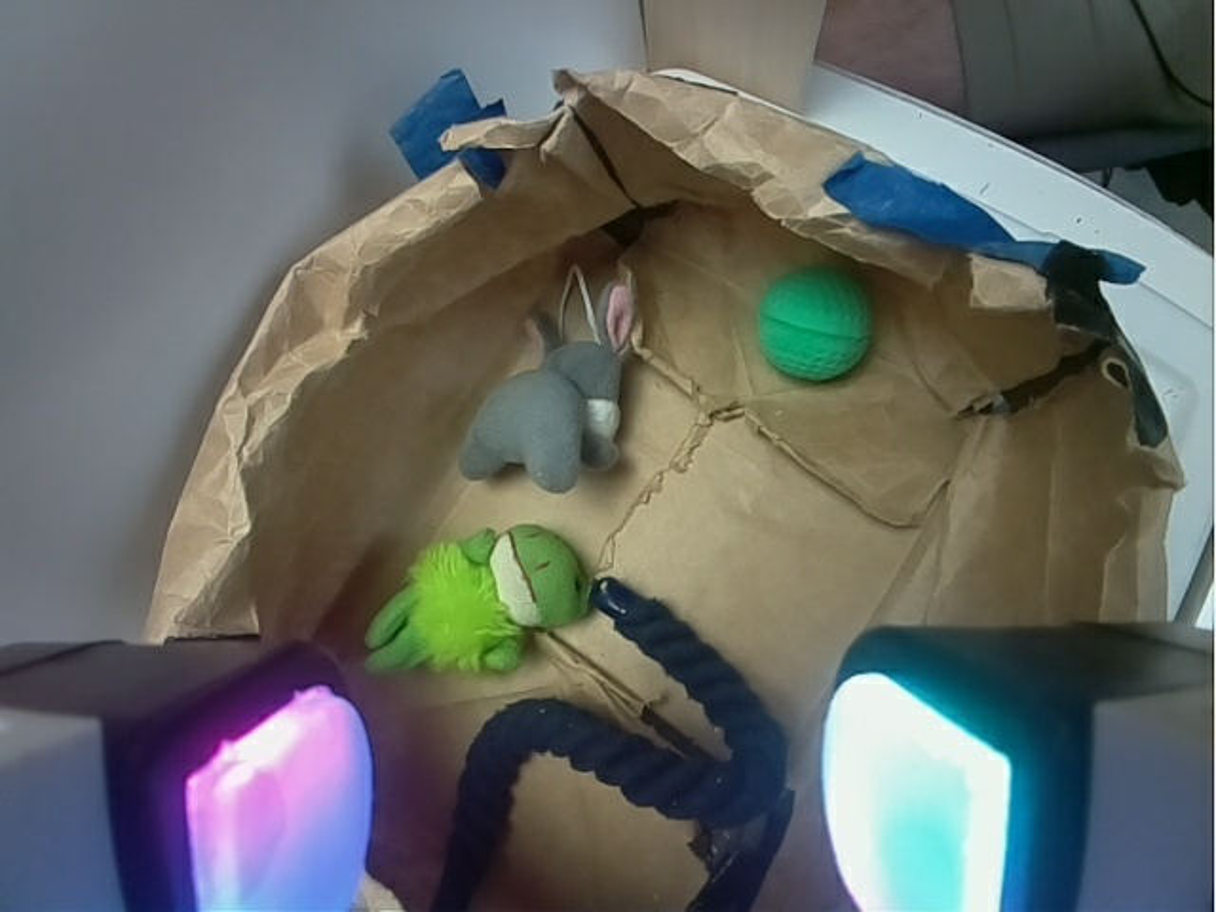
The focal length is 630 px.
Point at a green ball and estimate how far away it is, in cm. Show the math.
Pixel: (816, 323)
Edge pixels: (808, 269), (821, 381)
Apparent span = sqrt((821 - 808)^2 + (381 - 269)^2) = 113 px
True span: about 3.9 cm
Depth = focal length * true span / apparent span = 630 * 3.9 / 113 = 21.7 cm
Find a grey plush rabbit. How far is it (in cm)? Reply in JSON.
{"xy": [550, 413], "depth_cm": 20.9}
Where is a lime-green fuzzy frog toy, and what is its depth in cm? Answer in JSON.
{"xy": [475, 603], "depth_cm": 20.9}
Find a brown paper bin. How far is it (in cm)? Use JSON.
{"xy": [323, 323], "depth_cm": 18.7}
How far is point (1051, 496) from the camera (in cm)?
16.1
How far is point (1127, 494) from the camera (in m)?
0.12
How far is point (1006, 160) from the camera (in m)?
0.25
